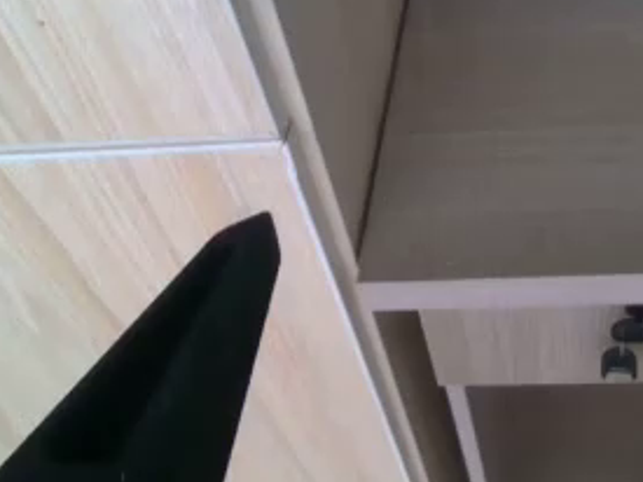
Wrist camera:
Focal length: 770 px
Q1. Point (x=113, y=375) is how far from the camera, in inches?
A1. 3.9 in.

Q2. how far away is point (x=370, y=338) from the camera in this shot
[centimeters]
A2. Approximately 52.1 cm.

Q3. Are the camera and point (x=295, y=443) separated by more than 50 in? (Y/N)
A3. N

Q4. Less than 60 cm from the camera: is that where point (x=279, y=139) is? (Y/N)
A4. Y

